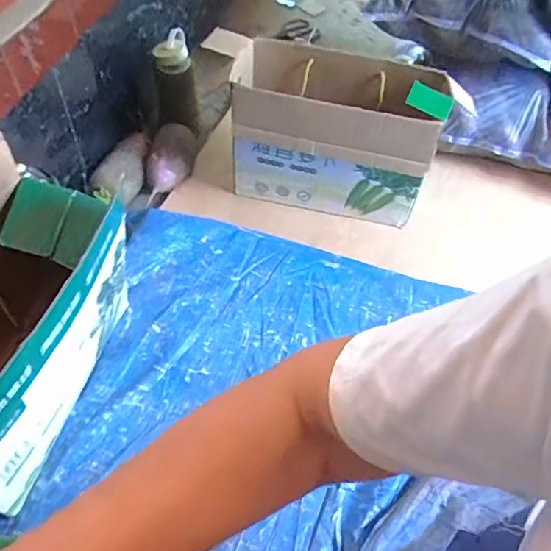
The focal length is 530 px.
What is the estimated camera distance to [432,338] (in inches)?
9.58

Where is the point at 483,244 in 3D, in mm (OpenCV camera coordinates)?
(511, -76, 1287)

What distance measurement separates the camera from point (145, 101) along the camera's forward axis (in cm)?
101.7

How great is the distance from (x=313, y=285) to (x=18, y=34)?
0.569m

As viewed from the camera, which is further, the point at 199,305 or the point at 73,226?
the point at 199,305

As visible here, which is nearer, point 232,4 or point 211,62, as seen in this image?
point 211,62

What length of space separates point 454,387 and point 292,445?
109 millimetres

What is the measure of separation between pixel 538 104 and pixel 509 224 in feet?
0.894

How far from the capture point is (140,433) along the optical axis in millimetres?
779

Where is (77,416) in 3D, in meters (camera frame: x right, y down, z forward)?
(-0.294, 0.209, 0.788)

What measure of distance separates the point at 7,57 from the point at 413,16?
650 mm

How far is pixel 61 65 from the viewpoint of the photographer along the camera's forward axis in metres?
0.765

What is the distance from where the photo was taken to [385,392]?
252 mm

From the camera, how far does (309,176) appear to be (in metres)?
0.954

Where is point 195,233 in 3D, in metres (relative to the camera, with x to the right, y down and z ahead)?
(-0.145, -0.076, 0.957)

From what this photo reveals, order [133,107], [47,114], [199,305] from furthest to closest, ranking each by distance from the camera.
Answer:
[133,107], [199,305], [47,114]

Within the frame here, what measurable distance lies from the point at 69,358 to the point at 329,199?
557 millimetres

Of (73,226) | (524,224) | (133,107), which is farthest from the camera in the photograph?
(524,224)

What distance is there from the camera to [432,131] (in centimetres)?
83.4

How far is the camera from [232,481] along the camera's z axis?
293mm

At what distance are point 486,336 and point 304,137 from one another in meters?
0.694

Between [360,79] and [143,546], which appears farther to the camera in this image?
[360,79]

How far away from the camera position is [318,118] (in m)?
0.841
